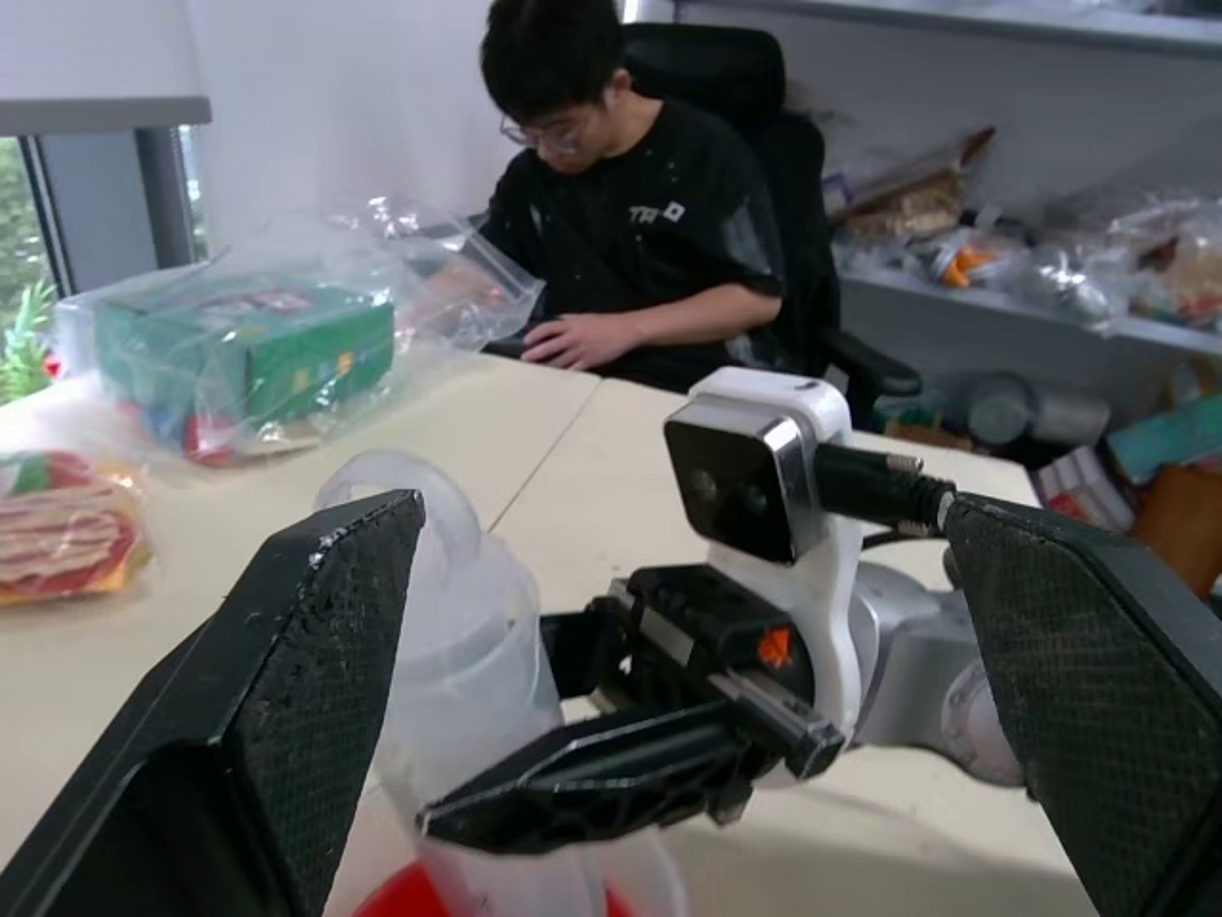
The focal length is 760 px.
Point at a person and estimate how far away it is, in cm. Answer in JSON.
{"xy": [621, 211], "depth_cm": 107.0}
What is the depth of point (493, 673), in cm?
16.6
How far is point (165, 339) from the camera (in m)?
0.477
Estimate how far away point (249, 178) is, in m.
0.838
